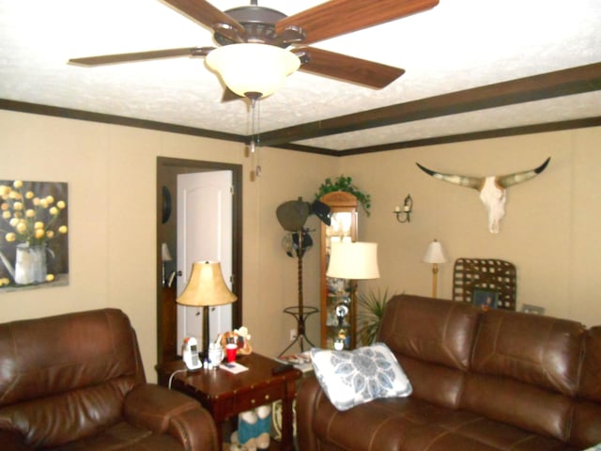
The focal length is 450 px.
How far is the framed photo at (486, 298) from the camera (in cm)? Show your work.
Edges: (471, 299), (498, 299)
Real size across the view ≈ 24.1 cm
Apparent size = 498 - 471 = 27 px
Depth = focal length · real size / apparent size = 450 · 24.1 / 27 = 401.7 cm
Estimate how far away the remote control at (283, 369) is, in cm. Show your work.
Edges: (271, 370), (293, 366)
Real size across the view ≈ 14.3 cm
Apparent size = √((293 - 271)² + (370 - 366)²) = 22 px
Depth = focal length · real size / apparent size = 450 · 14.3 / 22 = 292.5 cm
